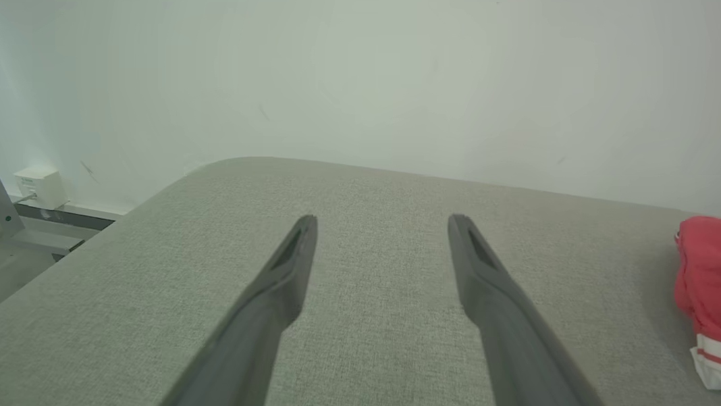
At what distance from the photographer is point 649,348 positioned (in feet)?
0.697

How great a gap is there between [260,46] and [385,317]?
22.13 inches

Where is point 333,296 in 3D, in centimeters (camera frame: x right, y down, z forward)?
(-2.0, 7.2, 25.0)

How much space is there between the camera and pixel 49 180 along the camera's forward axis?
82.7cm

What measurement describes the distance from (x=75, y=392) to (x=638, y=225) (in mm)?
545

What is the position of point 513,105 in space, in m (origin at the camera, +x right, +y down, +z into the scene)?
(0.273, -0.174, 0.569)

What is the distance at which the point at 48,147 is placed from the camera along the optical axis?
807 mm

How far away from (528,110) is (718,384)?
482mm

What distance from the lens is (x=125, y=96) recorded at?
2.323 feet

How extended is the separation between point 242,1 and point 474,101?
1.457 feet

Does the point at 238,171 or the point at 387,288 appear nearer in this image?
the point at 387,288

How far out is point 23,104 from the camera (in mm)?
766

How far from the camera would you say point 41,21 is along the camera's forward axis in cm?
67.0

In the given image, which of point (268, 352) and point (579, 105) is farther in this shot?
point (579, 105)

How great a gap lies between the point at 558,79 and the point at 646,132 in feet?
0.625

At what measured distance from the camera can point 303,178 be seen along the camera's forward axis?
0.440 metres

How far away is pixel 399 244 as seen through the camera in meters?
0.305

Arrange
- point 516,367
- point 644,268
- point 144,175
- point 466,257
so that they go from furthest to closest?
point 144,175
point 644,268
point 466,257
point 516,367

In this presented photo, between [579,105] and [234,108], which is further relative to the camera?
[234,108]

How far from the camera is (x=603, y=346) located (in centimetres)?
21.4

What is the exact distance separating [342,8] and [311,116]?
0.633 ft

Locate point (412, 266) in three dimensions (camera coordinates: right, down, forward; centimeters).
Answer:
(4.6, 5.5, 27.8)

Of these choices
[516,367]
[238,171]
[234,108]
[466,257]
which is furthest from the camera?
[234,108]
